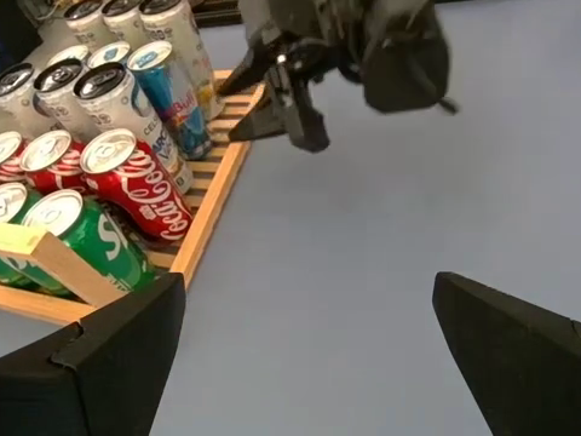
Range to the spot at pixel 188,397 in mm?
314 millimeters.
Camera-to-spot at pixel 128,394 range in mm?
74 millimeters.
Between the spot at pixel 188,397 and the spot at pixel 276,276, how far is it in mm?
128 millimeters.
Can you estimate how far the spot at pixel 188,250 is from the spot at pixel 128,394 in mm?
312 millimeters.
